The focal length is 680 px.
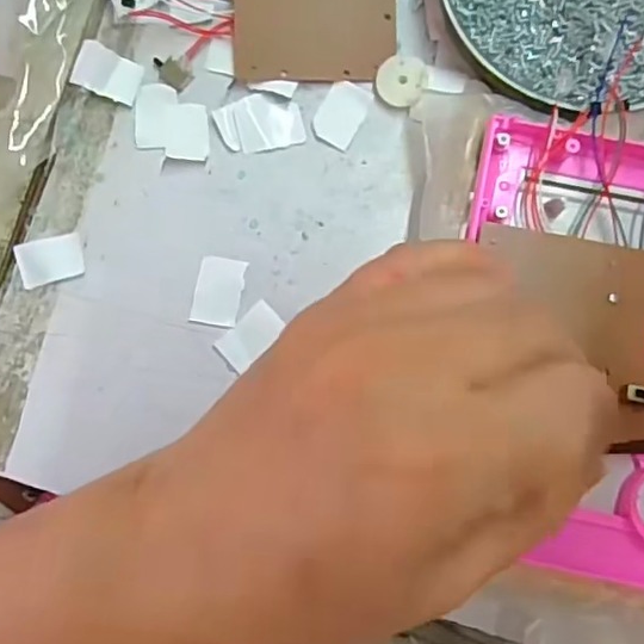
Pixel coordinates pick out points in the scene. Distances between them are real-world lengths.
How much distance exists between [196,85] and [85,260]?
0.09 metres

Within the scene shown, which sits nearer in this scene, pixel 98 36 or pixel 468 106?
pixel 468 106

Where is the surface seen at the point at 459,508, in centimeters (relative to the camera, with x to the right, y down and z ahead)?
(2.7, 3.6, 13.6)

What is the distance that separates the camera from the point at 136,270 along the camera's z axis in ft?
0.99

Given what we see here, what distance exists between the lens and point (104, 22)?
306 mm

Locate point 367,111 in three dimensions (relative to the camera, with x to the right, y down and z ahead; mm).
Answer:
(21, -95, 305)

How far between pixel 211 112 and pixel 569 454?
8.88 inches

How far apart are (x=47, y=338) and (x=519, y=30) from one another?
0.820 ft

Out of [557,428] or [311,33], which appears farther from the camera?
[311,33]

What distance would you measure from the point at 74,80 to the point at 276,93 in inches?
3.54

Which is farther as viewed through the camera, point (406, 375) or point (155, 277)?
point (155, 277)

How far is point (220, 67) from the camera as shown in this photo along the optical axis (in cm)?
30.4

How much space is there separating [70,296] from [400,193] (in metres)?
0.15

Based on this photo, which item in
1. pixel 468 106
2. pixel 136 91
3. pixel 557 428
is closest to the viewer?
pixel 557 428

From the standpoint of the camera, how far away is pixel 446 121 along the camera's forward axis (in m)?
0.27

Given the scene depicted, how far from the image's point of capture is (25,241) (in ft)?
1.00

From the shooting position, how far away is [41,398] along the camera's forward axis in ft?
0.99

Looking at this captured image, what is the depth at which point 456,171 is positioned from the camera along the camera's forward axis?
10.66 inches

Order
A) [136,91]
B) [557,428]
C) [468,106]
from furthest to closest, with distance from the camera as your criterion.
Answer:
[136,91] → [468,106] → [557,428]

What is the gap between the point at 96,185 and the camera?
307 mm

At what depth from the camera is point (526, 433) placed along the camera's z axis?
0.14 meters

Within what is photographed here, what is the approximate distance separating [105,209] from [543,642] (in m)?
0.25

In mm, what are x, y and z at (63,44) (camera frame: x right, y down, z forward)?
(-115, -123, 297)
